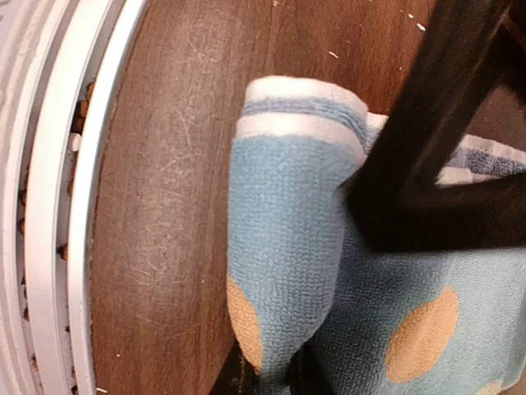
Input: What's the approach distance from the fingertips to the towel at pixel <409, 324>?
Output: roughly 0.006 metres
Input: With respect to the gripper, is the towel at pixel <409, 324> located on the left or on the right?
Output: right
